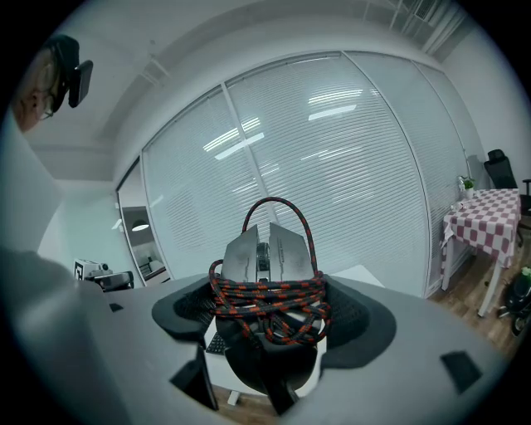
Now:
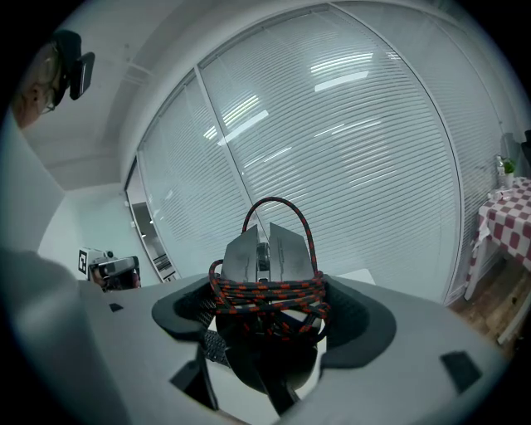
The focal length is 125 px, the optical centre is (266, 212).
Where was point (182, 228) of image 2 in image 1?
[190, 235]
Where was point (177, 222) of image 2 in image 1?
[186, 228]
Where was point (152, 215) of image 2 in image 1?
[151, 220]
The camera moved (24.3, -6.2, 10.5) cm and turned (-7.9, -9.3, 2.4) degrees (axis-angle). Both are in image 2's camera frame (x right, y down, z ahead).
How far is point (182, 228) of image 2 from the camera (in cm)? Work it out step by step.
In image 1: (190, 235)
Lens distortion: too large to triangulate
Depth ≈ 90.9 cm
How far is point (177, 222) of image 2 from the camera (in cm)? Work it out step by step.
In image 1: (186, 228)
Lens distortion: too large to triangulate
Depth ≈ 91.3 cm
